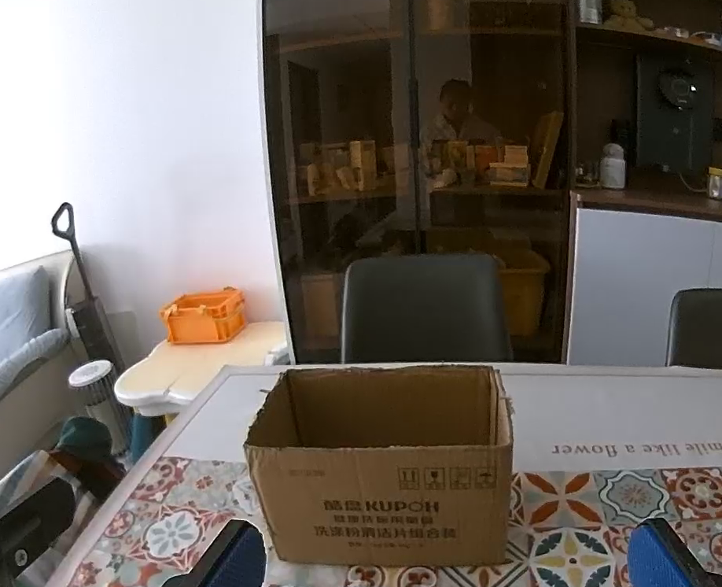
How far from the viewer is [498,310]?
1104 millimetres

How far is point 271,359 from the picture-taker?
5.130 ft

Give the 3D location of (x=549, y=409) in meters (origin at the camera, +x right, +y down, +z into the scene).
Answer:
(0.280, 0.169, 0.667)

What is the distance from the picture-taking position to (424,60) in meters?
1.220

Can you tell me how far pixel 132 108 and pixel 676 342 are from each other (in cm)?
207.7

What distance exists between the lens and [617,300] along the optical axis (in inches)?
45.12

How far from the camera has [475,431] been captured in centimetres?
51.6

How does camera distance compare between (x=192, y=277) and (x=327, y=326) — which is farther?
(x=192, y=277)

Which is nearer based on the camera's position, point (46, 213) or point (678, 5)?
point (678, 5)

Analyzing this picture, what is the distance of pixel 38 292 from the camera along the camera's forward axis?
1935mm

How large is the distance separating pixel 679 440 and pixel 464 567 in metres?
0.377

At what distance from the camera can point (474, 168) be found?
137.6cm

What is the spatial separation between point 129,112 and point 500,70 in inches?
58.57

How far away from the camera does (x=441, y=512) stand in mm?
385

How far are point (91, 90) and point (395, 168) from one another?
1.526 metres

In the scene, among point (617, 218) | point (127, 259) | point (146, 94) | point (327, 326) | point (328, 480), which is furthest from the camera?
point (127, 259)

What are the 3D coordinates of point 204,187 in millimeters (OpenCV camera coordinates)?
(-620, -432, 1826)
